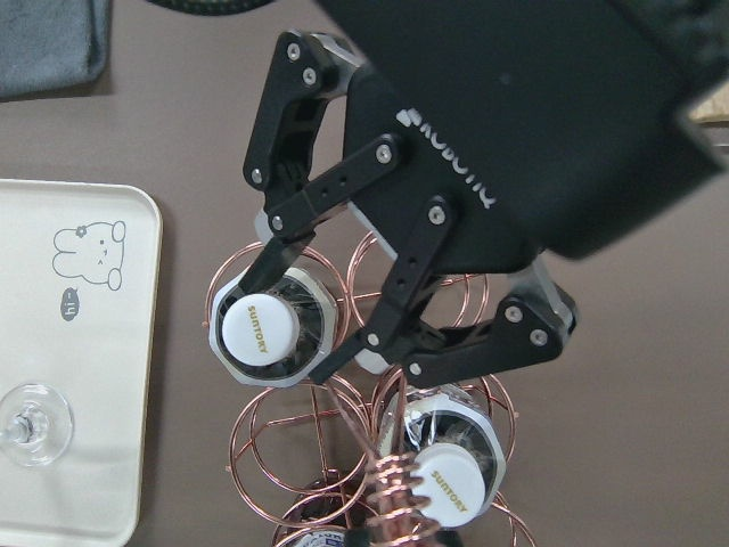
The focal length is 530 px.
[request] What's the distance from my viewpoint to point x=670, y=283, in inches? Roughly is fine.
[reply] 17
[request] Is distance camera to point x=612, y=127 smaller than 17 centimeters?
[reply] Yes
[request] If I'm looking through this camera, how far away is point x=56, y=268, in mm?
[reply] 453
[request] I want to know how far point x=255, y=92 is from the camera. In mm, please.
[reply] 453
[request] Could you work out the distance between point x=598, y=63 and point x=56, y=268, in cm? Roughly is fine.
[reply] 47
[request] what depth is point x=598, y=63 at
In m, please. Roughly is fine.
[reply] 0.09
